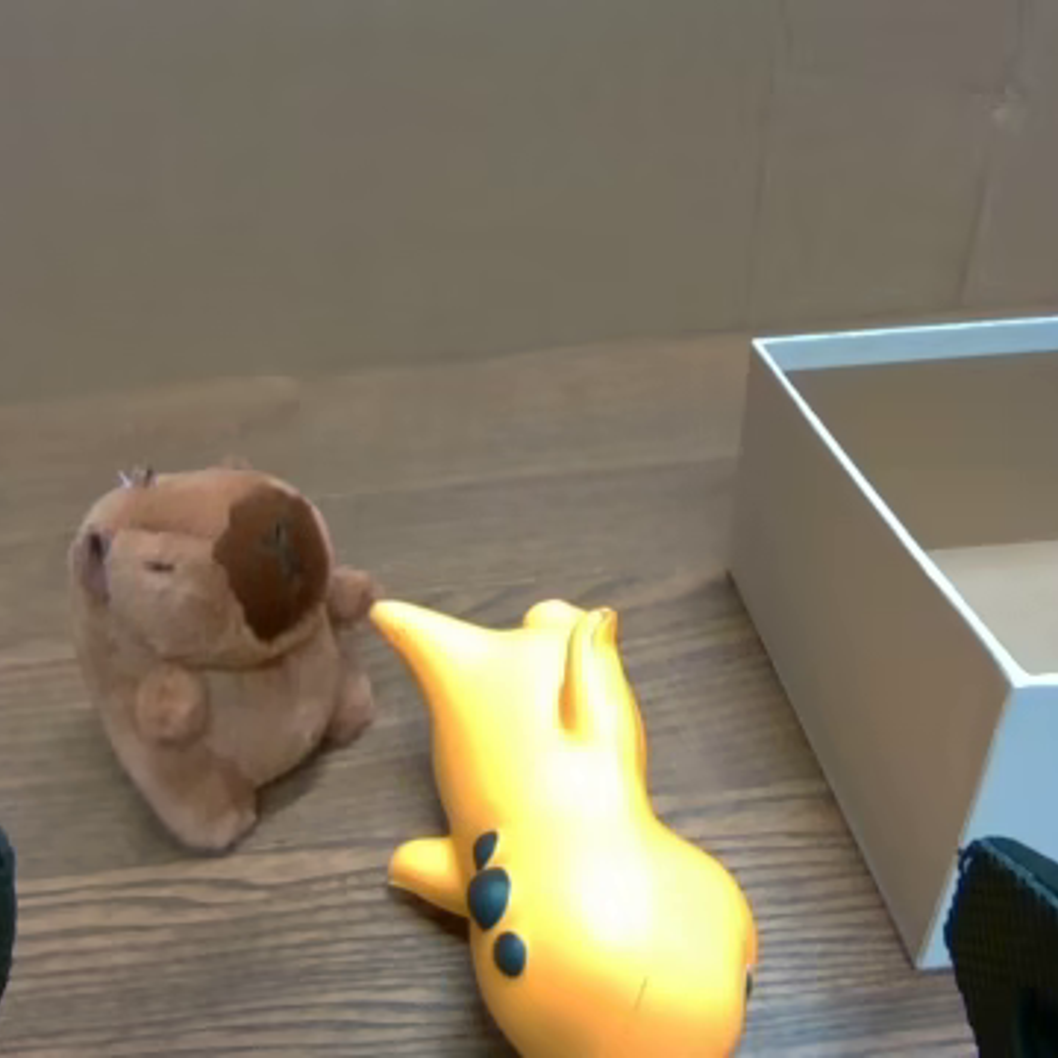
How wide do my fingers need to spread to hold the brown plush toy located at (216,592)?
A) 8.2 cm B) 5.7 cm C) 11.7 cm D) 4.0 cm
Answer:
A)
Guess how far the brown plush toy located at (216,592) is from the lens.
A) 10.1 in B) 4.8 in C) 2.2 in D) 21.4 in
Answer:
A)
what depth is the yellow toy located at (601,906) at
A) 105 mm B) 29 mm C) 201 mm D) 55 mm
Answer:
C)
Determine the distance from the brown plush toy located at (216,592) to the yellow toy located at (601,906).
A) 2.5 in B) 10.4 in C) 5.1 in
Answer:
C)
